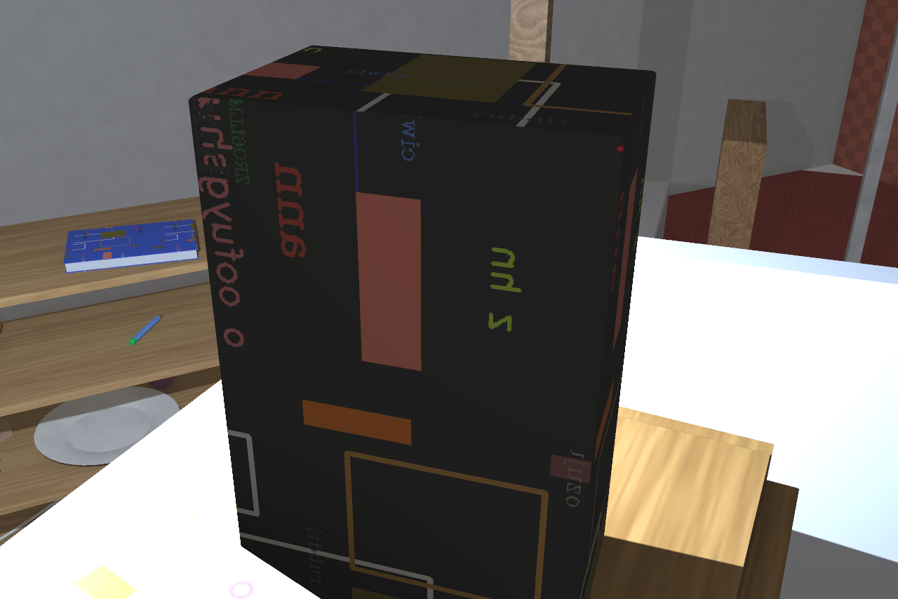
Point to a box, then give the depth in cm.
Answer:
(423, 313), 20.0 cm

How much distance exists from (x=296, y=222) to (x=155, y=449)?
0.163m

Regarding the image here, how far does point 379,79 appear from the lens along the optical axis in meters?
0.210

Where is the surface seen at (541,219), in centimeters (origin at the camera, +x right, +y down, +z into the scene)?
(1.9, -1.6, 18.2)

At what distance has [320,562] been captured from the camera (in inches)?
9.58

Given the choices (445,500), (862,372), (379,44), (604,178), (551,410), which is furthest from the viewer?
(379,44)

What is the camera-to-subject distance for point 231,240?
0.679 feet

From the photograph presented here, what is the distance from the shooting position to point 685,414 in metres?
0.476

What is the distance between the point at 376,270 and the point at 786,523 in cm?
18.9

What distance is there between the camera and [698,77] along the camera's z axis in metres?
3.738

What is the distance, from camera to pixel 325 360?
0.214 meters

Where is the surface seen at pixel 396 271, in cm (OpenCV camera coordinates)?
(-1.1, -0.6, 19.7)

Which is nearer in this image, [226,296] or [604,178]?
[604,178]

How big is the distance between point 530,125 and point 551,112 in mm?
11

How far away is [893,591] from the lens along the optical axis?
484 millimetres

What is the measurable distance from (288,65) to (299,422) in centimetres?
8.8

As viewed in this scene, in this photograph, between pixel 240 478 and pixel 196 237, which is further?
pixel 196 237

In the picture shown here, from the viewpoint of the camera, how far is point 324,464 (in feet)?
0.748
